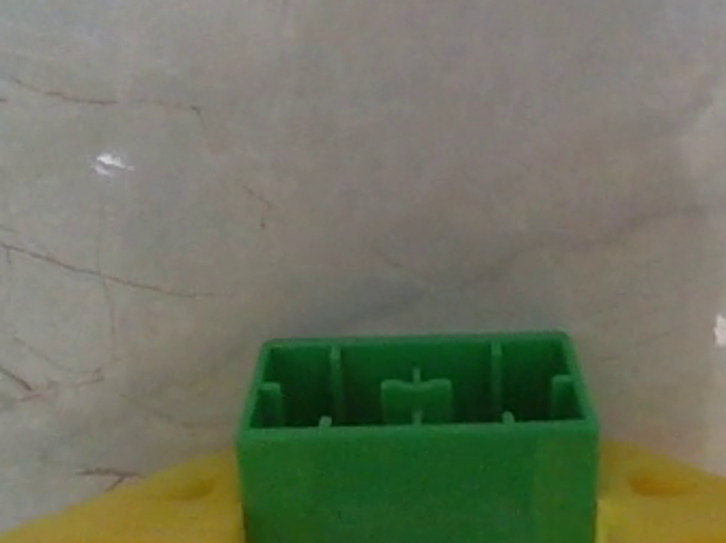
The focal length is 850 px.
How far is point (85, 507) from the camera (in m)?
0.074
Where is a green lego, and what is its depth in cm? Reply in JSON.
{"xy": [416, 468], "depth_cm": 7.2}
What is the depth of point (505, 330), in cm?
8.5
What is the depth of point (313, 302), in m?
0.084
